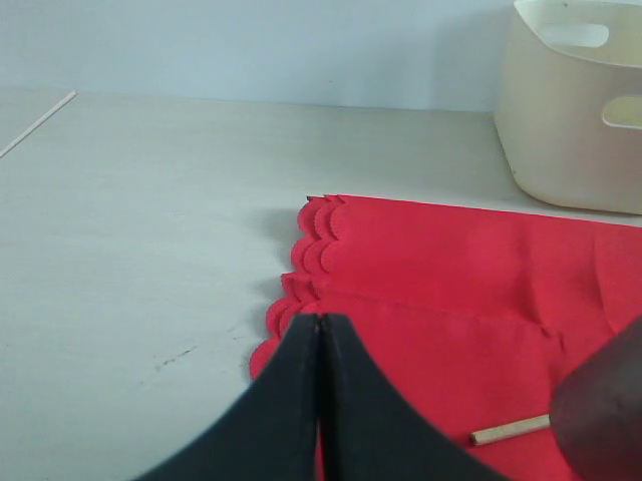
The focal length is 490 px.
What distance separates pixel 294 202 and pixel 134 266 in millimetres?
157

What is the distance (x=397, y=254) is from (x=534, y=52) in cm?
24.2

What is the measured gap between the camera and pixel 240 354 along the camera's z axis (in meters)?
0.33

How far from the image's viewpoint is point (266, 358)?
324mm

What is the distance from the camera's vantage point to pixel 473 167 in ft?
1.76

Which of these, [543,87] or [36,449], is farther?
[543,87]

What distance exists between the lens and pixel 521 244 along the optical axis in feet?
1.32

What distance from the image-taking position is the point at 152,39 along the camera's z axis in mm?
658

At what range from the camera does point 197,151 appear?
1.867ft

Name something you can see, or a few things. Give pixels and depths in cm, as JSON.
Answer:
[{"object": "scalloped red cloth", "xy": [451, 272], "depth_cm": 38.1}]

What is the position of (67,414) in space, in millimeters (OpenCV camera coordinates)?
(-150, 117, 298)

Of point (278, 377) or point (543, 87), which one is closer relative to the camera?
point (278, 377)

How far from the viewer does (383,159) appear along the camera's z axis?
0.55m

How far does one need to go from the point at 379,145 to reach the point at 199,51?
0.28 m

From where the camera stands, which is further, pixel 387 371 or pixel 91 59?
pixel 91 59

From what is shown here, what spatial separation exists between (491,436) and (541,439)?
0.03 metres

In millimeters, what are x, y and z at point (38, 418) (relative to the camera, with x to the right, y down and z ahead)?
(-167, 119, 296)

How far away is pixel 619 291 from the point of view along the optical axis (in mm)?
368
